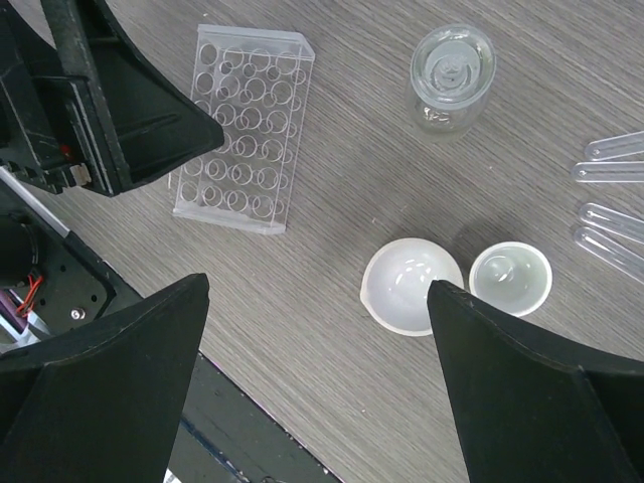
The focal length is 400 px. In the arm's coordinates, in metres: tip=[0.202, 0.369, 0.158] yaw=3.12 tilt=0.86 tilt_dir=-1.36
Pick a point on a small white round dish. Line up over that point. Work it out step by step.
Small white round dish: pixel (400, 272)
Going straight down, the gripper lands at: (368, 259)
Gap right in the picture ≈ 0.024 m
Gap up in the picture ≈ -0.007 m
Picture right, in the arm's axes = (cos(yaw), sin(yaw)) = (cos(3.12), sin(3.12)) = (-1.000, 0.022)
Picture up, in the arm's axes = (-sin(yaw), cos(yaw)) = (-0.022, -1.000)
Move = gap right × picture right + gap up × picture up = 0.024 × (-1.000, 0.022) + (-0.007) × (-0.022, -1.000) = (-0.024, 0.008) m
Goal = tip + move = (0.202, 0.369) + (-0.024, 0.008) = (0.178, 0.377) m
Length of the move = √((-0.024)² + 0.008²) = 0.025 m
Lined up before moving (within 0.02 m)? 0.025 ≥ 0.02, so no
